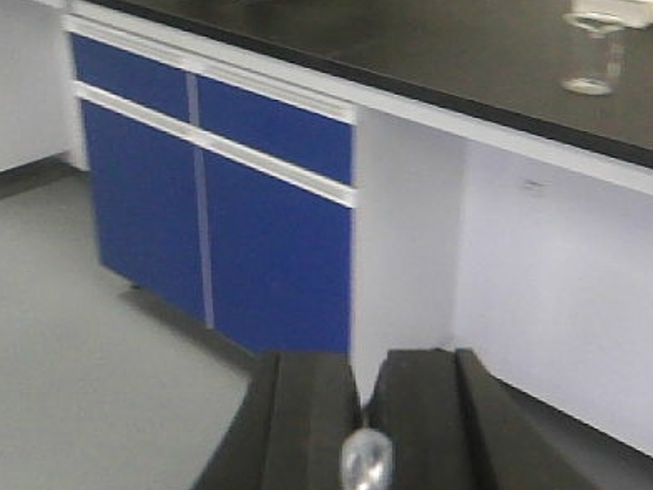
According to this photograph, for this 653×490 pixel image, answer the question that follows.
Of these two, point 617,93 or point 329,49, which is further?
point 329,49

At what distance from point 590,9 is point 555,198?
356mm

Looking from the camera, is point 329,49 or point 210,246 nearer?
point 329,49

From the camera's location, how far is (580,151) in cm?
98.9

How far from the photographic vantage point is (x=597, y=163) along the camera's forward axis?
3.212 feet

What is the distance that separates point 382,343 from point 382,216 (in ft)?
0.860

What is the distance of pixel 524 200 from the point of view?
1.472 m

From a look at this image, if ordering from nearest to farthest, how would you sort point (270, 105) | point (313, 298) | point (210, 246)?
point (270, 105) → point (313, 298) → point (210, 246)

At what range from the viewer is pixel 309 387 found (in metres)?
0.108

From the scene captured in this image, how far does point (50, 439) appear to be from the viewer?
1580 mm

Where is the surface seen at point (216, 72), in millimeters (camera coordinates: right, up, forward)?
(-189, 299, 1414)

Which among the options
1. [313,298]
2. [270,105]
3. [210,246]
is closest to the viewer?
[270,105]

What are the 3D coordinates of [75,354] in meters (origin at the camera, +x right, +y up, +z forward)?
(-0.531, -0.231, 1.800)

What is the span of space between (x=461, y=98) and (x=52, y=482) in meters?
0.983

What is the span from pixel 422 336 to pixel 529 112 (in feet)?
2.235

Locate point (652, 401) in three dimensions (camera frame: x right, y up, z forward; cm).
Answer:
(57.4, -27.5, 144.8)

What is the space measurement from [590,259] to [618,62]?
14.32 inches

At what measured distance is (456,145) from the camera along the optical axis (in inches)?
58.02

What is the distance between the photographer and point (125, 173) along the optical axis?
5.712ft

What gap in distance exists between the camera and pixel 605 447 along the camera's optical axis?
61.33 inches

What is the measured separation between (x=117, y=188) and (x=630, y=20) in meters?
1.088

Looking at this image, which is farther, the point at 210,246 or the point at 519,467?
the point at 210,246

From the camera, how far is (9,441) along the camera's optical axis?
62.22 inches
